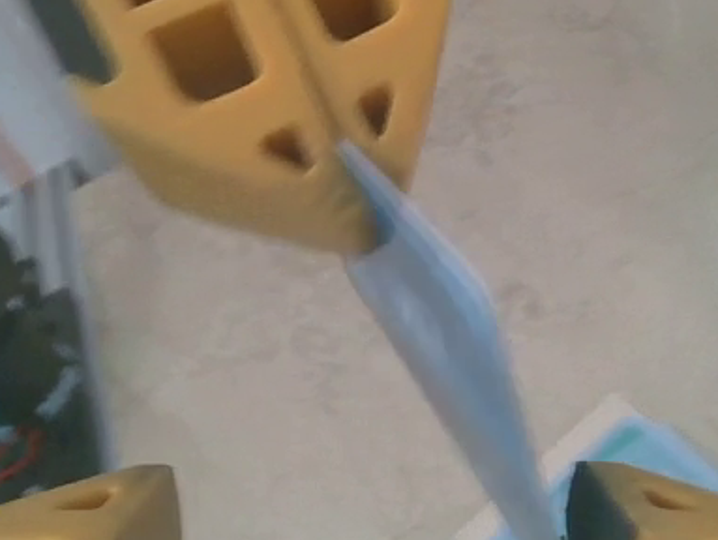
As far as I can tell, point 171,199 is 102 millimetres from the camera.
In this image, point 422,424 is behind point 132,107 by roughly 300 millimetres.
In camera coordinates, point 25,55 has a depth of 677 millimetres.
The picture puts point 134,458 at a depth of 442 millimetres.
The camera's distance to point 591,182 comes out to 456 millimetres.
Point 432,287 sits 87 millimetres from the camera.
